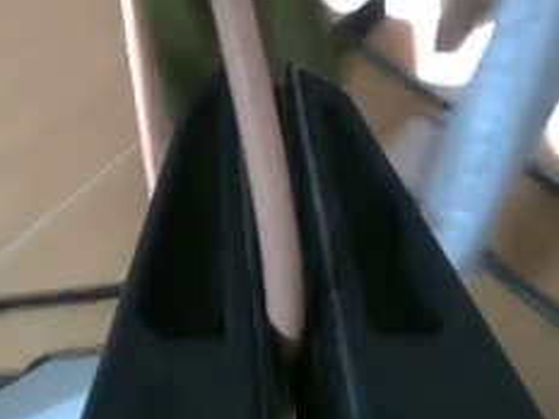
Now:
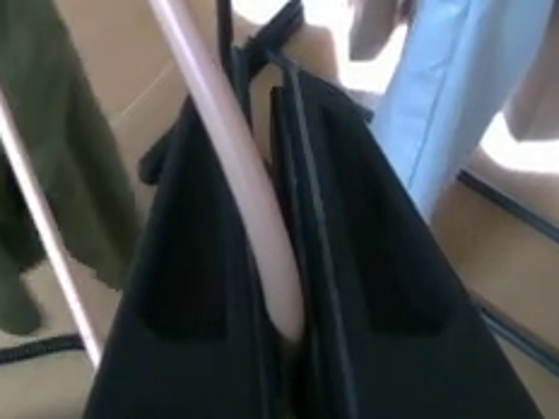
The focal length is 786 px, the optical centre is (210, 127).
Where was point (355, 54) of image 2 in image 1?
[440, 45]
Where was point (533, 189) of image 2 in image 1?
out of view
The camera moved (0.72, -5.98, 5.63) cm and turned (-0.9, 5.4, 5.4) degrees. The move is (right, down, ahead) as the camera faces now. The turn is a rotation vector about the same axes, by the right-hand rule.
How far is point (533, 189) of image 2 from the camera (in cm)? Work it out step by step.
In image 1: out of view, so can't triangulate
Estimated depth ~ 105.8 cm
